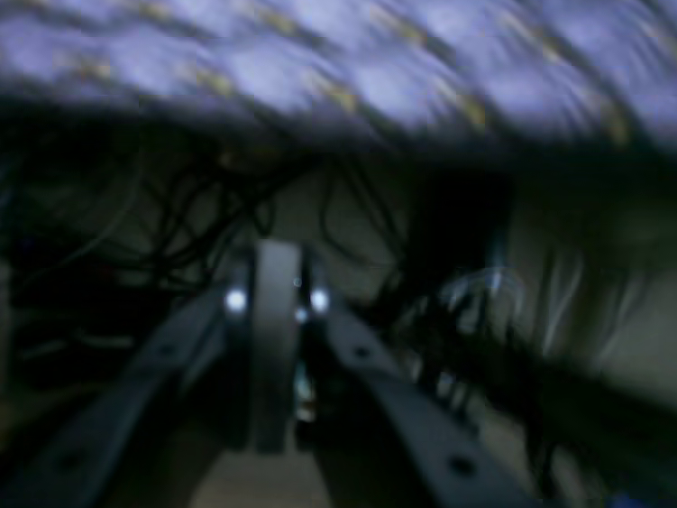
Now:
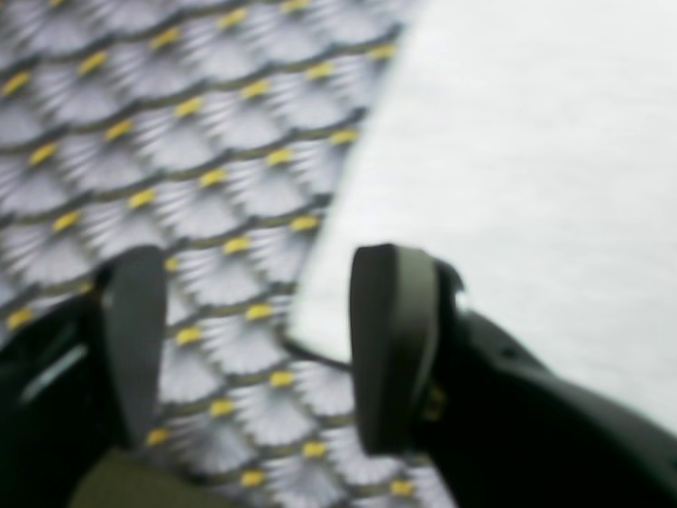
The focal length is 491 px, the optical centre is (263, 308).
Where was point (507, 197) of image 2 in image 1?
out of view
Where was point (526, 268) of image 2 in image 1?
out of view
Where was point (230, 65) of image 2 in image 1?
out of view
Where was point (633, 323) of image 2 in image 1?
out of view
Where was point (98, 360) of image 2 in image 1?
on the gripper
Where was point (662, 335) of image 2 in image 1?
out of view
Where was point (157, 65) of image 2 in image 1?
out of view
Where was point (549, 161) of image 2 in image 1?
out of view
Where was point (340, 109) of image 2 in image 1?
out of view
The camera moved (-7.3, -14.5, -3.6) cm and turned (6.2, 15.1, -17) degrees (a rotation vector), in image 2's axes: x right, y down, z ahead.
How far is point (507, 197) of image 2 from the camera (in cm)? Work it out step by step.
Same point in image 1: out of view, so can't triangulate
Estimated depth ≈ 20.6 cm
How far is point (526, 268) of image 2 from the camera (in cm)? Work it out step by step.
Same point in image 1: out of view, so can't triangulate
Estimated depth ≈ 20.7 cm
